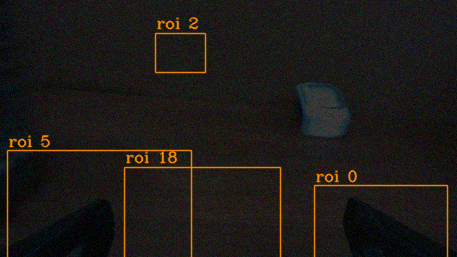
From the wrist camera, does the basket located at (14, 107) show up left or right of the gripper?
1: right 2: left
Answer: 2
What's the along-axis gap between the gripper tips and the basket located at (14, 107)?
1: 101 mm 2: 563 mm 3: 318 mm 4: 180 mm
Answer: 4
